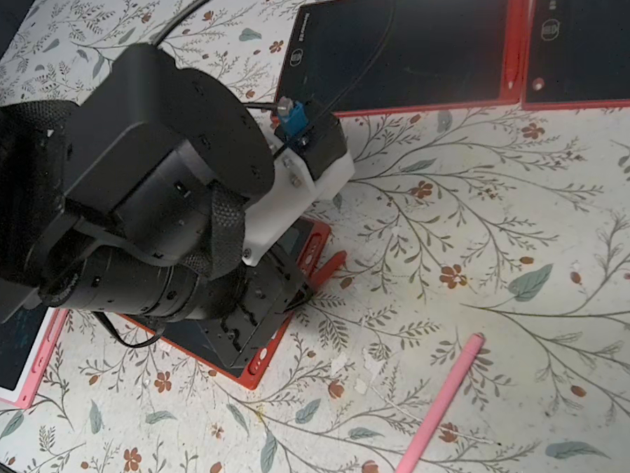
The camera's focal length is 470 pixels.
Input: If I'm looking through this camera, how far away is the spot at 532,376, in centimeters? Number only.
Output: 30.9
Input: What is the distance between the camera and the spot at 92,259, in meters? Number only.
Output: 0.197
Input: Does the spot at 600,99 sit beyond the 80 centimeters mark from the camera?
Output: No
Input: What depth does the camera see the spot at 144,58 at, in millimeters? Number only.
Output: 175
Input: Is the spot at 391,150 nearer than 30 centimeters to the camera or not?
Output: No
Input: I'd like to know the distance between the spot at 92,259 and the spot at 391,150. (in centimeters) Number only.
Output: 28.4
